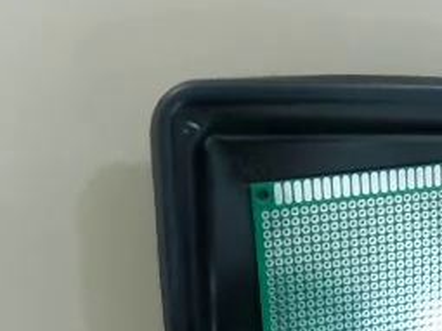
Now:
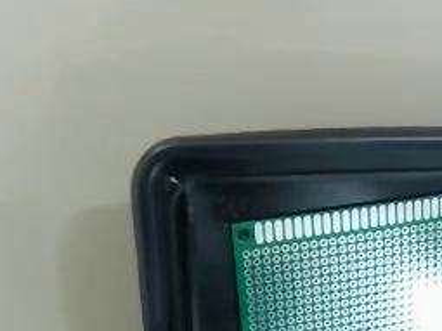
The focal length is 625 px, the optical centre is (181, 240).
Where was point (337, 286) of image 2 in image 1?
[357, 252]
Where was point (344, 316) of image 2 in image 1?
[364, 288]
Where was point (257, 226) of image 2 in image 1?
[276, 186]
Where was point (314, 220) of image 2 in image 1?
[334, 182]
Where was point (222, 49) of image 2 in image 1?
[243, 10]
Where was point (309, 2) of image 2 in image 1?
out of view
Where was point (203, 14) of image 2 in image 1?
out of view
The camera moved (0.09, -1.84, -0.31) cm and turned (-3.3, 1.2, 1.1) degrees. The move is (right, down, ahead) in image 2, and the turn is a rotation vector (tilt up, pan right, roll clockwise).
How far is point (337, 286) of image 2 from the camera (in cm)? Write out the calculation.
In image 1: (357, 252)
Lens distortion: small
With the camera's turn undone = (357, 252) rotated by (3.3, -1.2, -1.1) degrees = (343, 213)
Disparity in y = 213 - 286 = -73 px
Pixels from centre = 213 - 240 = -27 px
Depth = (focal length × move down - pixels from centre × move ahead) / disparity = (625 × (-1.84) - (-27) × (-0.31)) / (-73) = (-1150 - 8.37) / (-73) = -1158.37 / (-73) = 15.9 cm
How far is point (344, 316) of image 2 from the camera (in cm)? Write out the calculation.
In image 1: (364, 288)
Lens distortion: too large to triangulate
Estimated depth ≈ 16.4 cm
